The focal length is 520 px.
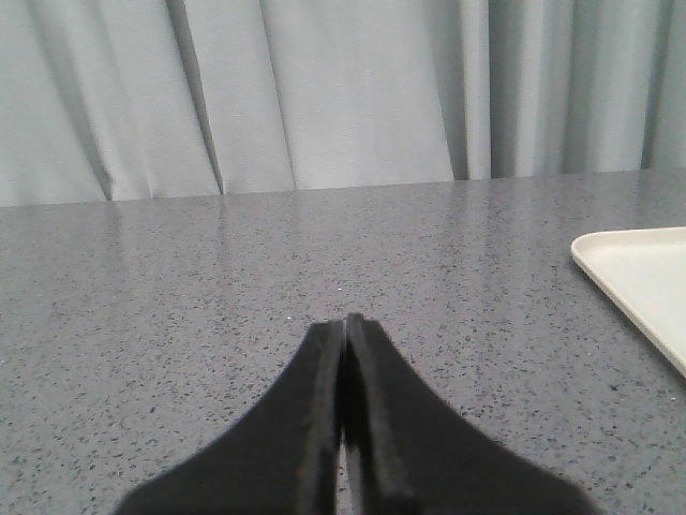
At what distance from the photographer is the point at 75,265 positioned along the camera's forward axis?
0.456 m

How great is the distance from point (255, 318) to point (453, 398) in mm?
143

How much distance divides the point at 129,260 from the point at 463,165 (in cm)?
38.7

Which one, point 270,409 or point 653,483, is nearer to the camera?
point 270,409

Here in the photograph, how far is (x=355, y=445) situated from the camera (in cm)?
9.4

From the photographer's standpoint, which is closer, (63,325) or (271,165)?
(63,325)

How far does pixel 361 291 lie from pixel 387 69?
30.8 cm

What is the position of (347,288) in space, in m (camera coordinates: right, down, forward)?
(0.003, 0.039, 0.373)

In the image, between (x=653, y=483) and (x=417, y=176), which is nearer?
(x=653, y=483)

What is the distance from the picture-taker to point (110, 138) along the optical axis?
61.5cm

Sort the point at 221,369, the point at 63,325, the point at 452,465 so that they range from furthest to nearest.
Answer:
the point at 63,325, the point at 221,369, the point at 452,465

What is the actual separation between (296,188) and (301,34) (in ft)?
0.566

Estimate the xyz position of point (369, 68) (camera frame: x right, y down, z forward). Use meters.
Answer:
(0.028, -0.182, 0.579)

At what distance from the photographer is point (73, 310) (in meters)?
0.372

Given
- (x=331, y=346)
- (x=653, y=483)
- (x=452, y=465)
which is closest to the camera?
(x=452, y=465)

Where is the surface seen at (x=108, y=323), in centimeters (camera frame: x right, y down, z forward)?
(-15.5, 5.9, 34.9)

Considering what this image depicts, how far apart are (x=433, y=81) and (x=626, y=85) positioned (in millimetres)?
211

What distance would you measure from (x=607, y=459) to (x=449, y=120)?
1.511ft

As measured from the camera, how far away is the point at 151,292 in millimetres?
391

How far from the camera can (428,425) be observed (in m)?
0.074

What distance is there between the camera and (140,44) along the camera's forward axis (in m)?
0.561

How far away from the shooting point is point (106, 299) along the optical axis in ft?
1.263

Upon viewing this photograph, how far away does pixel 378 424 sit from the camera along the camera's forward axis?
0.076 meters
